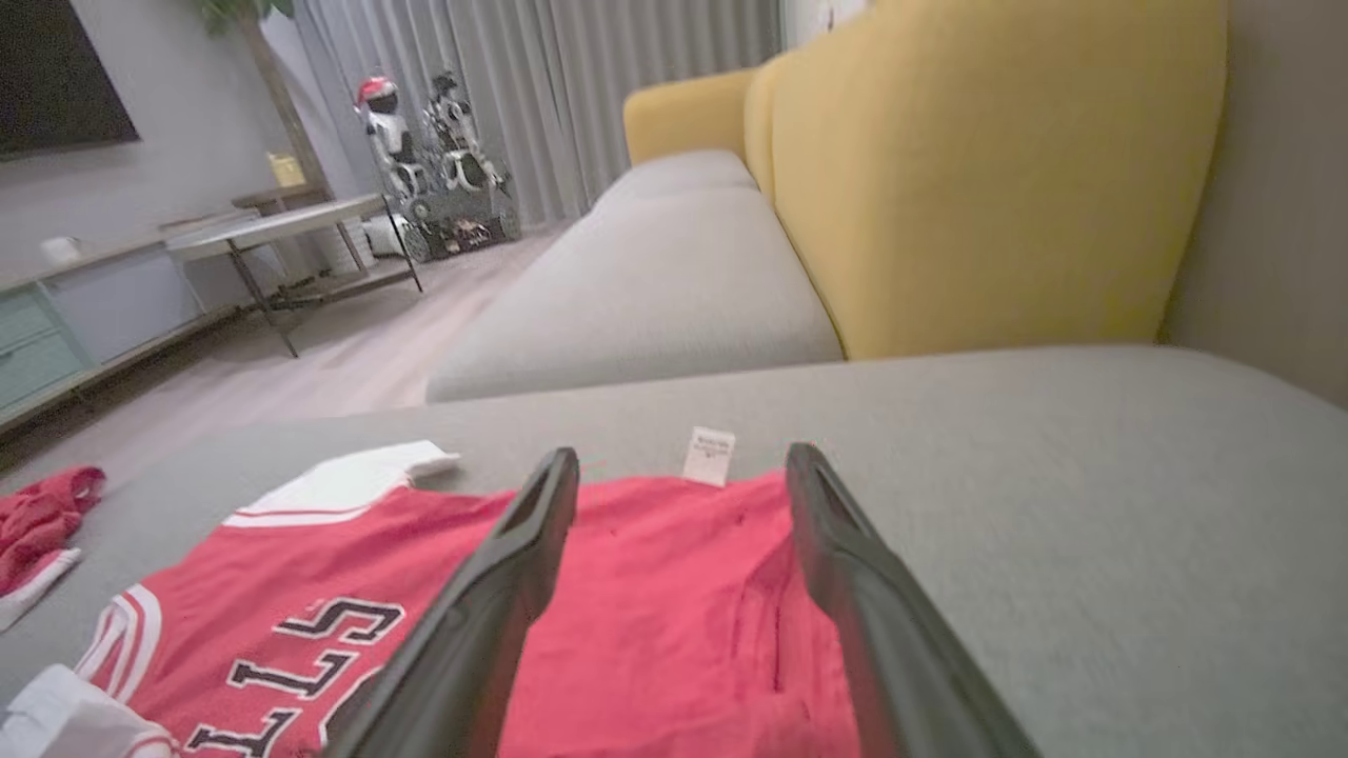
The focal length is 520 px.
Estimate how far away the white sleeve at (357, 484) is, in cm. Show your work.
Actual span ≈ 17.3 cm
Edge pixels: (223, 523), (458, 456)
Span in the image = √((458 - 223)² + (523 - 456)²) = 244 px
Distance from the camera = focal length · actual span / span in the image = 520 · 17.3 / 244 = 36.9 cm
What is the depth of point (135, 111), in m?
2.164
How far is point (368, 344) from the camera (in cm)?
194.2
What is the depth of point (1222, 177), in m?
0.441
